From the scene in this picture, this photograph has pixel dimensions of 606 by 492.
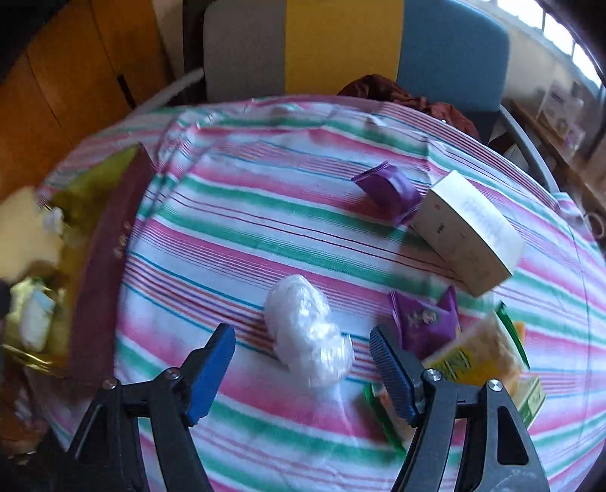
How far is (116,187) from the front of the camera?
0.167 metres

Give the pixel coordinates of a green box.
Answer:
[532, 397]

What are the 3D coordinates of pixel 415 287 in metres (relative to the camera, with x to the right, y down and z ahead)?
(0.092, 0.019, 0.172)

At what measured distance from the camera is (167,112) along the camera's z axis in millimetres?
346

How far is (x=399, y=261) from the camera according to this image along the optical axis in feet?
0.601

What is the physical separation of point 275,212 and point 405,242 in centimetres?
11.9

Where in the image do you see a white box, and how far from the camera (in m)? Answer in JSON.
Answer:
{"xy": [470, 231], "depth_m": 0.140}

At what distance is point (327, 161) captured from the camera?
237mm

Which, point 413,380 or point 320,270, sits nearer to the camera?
point 413,380

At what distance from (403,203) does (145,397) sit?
8.32 inches

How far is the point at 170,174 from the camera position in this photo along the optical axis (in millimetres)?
241

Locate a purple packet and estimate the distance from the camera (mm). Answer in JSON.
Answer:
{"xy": [390, 189], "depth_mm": 183}

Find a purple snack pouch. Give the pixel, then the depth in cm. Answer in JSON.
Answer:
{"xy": [428, 318], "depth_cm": 13.0}

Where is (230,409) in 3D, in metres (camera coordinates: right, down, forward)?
(-0.049, 0.100, 0.133)

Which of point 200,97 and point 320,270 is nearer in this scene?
point 320,270

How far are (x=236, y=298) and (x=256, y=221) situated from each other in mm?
73

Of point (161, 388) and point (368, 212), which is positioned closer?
point (161, 388)

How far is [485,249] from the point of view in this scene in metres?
0.133

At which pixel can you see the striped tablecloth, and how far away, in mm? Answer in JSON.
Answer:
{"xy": [246, 227], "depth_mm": 201}

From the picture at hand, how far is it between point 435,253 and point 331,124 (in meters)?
0.192

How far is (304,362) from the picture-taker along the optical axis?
117 mm

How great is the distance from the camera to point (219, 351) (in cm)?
9.3

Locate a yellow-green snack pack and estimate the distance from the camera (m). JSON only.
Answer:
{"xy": [474, 356], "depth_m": 0.101}
